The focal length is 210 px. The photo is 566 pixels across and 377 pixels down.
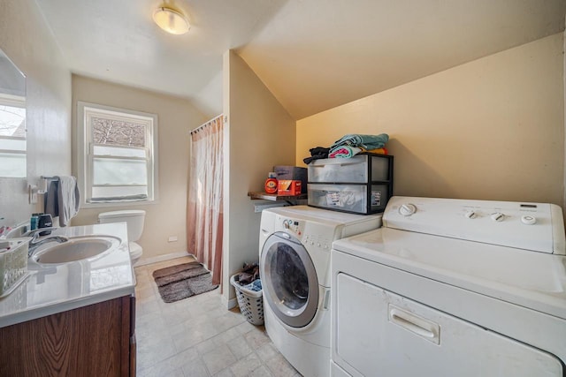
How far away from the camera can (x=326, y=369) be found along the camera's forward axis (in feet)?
3.72

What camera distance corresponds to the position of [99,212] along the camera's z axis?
2545 mm

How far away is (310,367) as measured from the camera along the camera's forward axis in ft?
4.00

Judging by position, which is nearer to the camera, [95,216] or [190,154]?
[95,216]

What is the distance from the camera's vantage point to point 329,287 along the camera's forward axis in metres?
1.08

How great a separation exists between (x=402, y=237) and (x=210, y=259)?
219cm

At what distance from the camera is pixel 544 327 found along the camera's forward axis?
1.67 ft

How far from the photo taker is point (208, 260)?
260cm

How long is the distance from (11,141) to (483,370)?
2.19m

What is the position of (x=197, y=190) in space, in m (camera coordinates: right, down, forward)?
(-1.19, 0.02, 2.89)

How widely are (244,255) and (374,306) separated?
1.41 metres

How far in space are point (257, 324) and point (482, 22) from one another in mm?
2455

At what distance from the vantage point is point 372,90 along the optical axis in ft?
5.54

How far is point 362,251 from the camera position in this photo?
0.87m

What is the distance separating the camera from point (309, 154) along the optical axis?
7.50ft

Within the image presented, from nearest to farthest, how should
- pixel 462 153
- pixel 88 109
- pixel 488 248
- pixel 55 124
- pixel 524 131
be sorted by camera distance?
pixel 488 248, pixel 524 131, pixel 462 153, pixel 55 124, pixel 88 109

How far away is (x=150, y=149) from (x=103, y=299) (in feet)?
8.89

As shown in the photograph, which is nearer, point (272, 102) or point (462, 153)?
point (462, 153)

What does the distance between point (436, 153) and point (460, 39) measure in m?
0.65

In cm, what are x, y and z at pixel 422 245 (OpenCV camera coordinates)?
(64, 26, 96)

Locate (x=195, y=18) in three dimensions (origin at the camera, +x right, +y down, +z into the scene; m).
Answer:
(-0.64, -1.24, 1.52)

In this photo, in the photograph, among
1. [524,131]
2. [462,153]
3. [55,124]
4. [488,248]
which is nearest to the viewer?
[488,248]

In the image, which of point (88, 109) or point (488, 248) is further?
point (88, 109)
